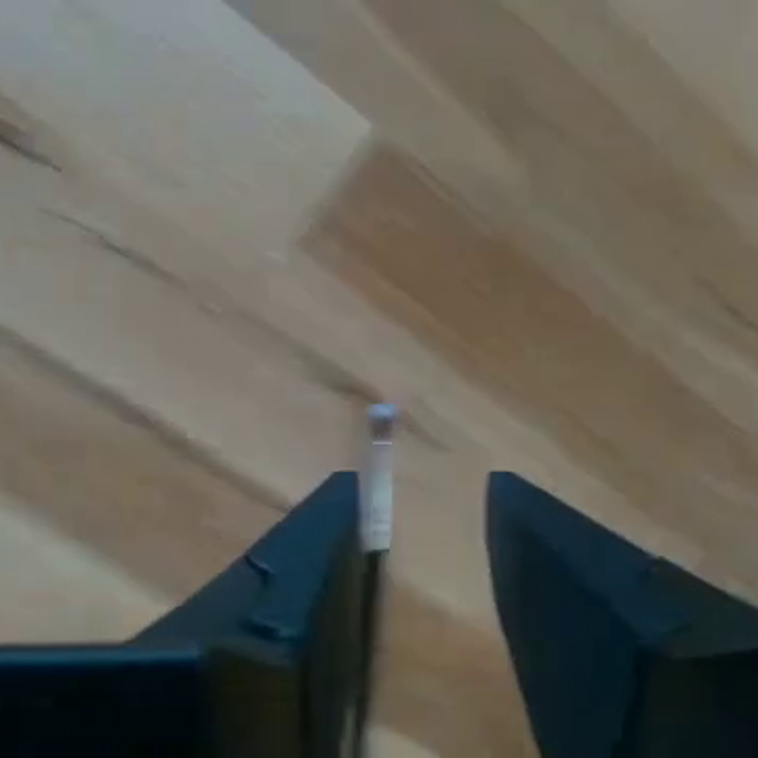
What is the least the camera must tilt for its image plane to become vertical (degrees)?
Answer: Around 73 deg.
